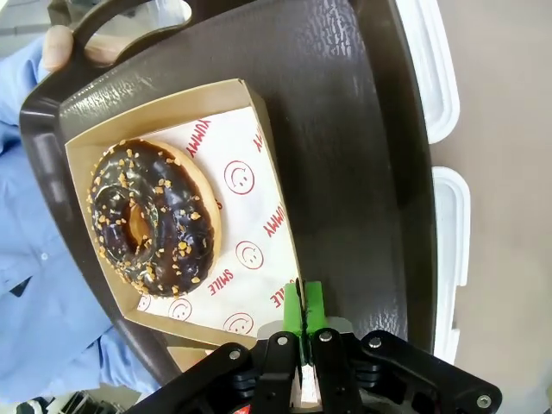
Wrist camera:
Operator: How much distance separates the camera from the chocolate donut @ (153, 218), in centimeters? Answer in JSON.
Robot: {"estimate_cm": 14}
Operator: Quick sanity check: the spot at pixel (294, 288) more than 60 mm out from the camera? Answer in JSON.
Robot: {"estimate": true}
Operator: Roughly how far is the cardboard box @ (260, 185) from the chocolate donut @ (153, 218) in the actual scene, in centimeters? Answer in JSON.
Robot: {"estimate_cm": 5}
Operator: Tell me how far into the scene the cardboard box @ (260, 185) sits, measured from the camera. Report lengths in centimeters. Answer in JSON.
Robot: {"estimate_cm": 14}
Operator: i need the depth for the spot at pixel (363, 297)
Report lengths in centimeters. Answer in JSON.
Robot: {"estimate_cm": 18}
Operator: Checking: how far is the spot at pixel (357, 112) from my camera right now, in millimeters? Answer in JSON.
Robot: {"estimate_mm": 146}
